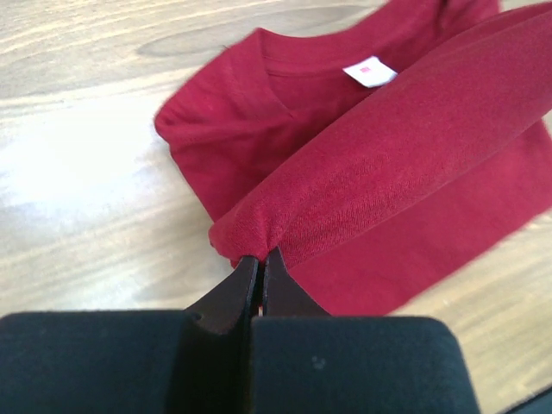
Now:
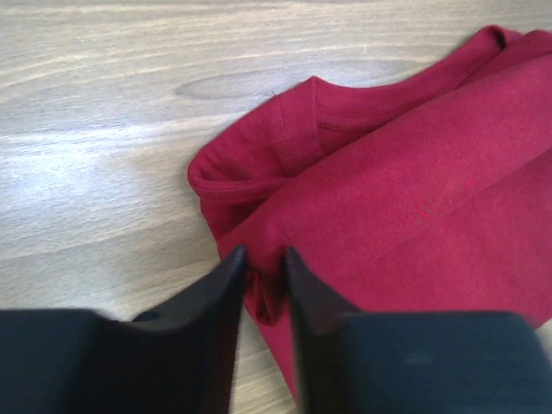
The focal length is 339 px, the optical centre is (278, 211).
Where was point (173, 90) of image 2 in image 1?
[135, 51]
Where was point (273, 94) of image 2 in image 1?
[225, 47]
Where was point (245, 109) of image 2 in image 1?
[201, 62]
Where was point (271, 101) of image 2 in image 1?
[223, 54]
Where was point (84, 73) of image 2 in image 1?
[56, 41]
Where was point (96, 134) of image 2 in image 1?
[73, 94]
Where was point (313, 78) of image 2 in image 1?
[259, 29]
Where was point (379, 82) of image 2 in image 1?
[324, 28]
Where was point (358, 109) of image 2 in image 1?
[306, 55]
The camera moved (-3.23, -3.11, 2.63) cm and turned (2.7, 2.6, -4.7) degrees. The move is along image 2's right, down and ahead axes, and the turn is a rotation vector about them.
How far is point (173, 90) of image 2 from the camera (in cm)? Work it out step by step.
In image 1: (135, 51)
Lens distortion: small
Corrected for the turn = (135, 51) rotated by (-2.7, -2.6, 4.7) degrees = (133, 56)
Disparity in x = 133 - 173 = -40 px
Pixels from centre = 133 - 278 = -145 px
Depth = (focal length · move right - pixels from centre · move ahead) / disparity = (339 · (-3.23) - (-145) · 2.63) / (-40) = (-1094.97 - (-381.35)) / (-40) = -713.62 / (-40) = 17.8 cm
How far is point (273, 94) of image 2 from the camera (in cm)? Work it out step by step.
In image 1: (225, 47)
Lens distortion: small
Corrected for the turn = (225, 47) rotated by (-2.7, -2.6, 4.7) degrees = (223, 61)
Disparity in x = 223 - 273 = -50 px
Pixels from centre = 223 - 278 = -55 px
Depth = (focal length · move right - pixels from centre · move ahead) / disparity = (339 · (-3.23) - (-55) · 2.63) / (-50) = (-1094.97 - (-144.65)) / (-50) = -950.32 / (-50) = 19.0 cm
